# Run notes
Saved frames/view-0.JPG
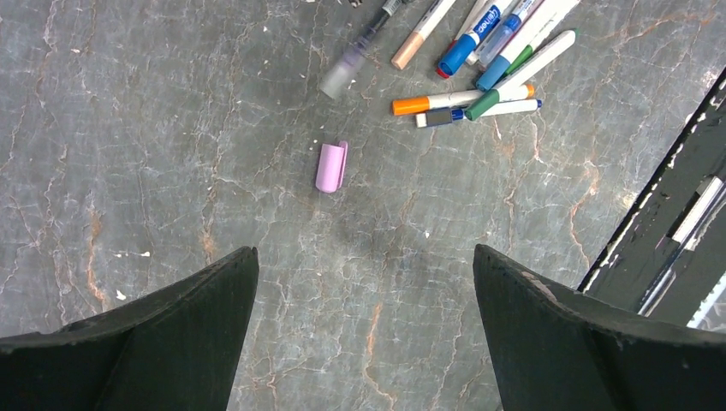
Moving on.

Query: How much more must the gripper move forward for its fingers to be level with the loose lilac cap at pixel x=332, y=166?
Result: Roughly 0.141m.
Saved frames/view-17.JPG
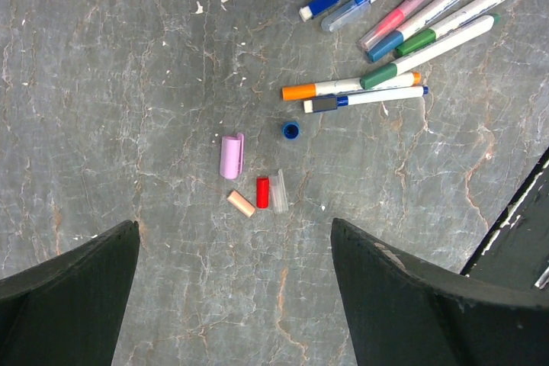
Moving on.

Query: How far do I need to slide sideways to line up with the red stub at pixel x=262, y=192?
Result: Right 0.028m.
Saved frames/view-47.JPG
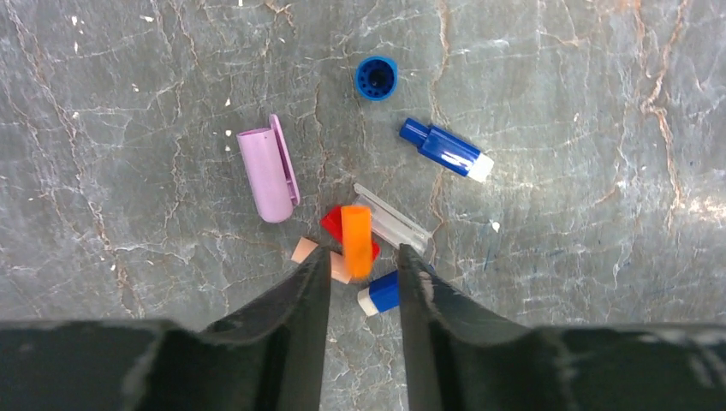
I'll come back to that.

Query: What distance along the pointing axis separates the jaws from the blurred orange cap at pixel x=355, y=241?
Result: Roughly 0.006m.
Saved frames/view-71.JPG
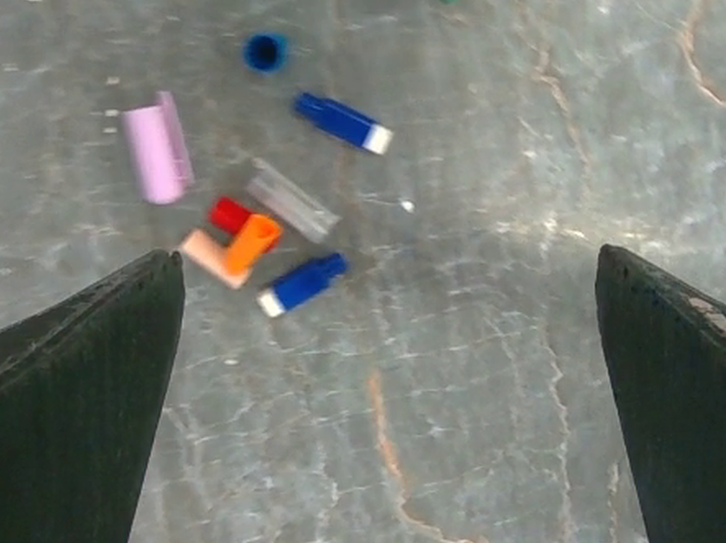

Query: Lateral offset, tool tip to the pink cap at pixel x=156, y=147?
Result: Left 0.093m.
